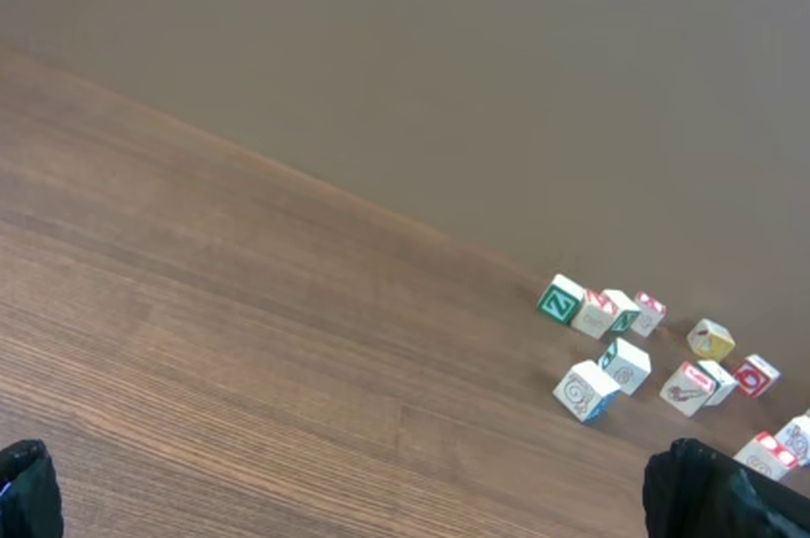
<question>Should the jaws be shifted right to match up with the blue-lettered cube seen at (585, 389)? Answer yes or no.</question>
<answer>Yes.</answer>
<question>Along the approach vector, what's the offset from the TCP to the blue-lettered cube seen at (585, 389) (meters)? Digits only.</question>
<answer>0.293</answer>
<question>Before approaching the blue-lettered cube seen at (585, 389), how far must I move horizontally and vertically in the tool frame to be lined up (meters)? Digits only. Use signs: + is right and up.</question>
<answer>0.161, -0.216</answer>
